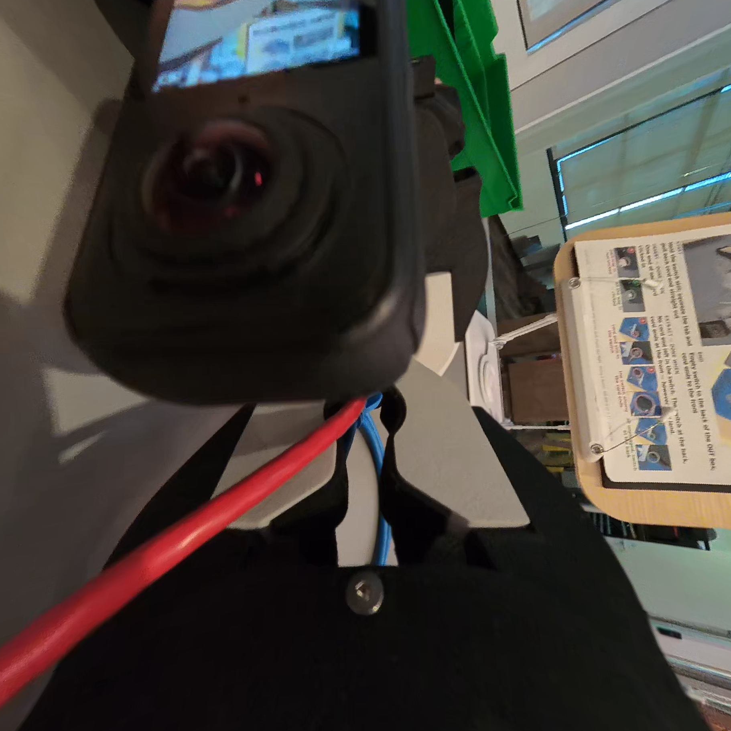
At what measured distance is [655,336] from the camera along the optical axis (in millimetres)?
363

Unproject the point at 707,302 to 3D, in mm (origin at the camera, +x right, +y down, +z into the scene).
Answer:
(378, -69, 355)

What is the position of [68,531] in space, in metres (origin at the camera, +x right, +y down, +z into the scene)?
(-0.100, 0.056, 0.109)

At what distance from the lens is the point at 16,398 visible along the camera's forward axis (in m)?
0.103

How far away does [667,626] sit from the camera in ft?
9.215

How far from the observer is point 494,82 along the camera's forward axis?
15.85 inches

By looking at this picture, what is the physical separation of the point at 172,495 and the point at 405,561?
0.239 meters

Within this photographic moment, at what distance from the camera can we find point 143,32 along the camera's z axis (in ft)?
0.492

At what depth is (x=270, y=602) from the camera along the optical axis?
0.161 feet

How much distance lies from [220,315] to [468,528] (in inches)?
2.30

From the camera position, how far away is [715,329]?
34.8 cm

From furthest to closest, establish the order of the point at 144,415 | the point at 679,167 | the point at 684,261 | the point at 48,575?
the point at 679,167 → the point at 684,261 → the point at 144,415 → the point at 48,575

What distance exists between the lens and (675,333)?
358 mm

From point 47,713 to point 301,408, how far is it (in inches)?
2.59

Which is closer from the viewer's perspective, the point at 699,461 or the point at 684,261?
the point at 699,461

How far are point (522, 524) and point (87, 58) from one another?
0.722 feet

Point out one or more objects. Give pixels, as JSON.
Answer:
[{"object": "red cord", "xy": [184, 537]}]

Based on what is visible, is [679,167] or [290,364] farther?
[679,167]
